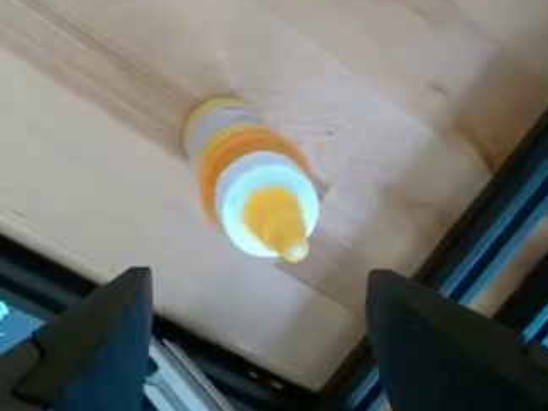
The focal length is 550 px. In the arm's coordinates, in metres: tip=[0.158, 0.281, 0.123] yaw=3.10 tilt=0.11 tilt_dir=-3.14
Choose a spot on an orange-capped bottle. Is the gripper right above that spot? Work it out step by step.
Orange-capped bottle: at (247, 195)
Where the gripper would land: (236, 212)
Offset right in the picture ≈ 0.004 m
Offset up in the picture ≈ 0.005 m
Picture right, in the arm's axes = (cos(yaw), sin(yaw)) = (cos(3.10), sin(3.10)) = (-0.999, 0.042)
Picture up, in the arm's axes = (-sin(yaw), cos(yaw)) = (-0.042, -0.999)
Move = offset right × picture right + offset up × picture up = 0.004 × (-0.999, 0.042) + 0.005 × (-0.042, -0.999) = (-0.004, -0.005) m
Goal = tip + move = (0.158, 0.281) + (-0.004, -0.005) = (0.154, 0.276) m
Length of the move = √((-0.004)² + (-0.005)²) = 0.006 m
Lined up (within 0.02 m)? 0.006 < 0.02, so yes
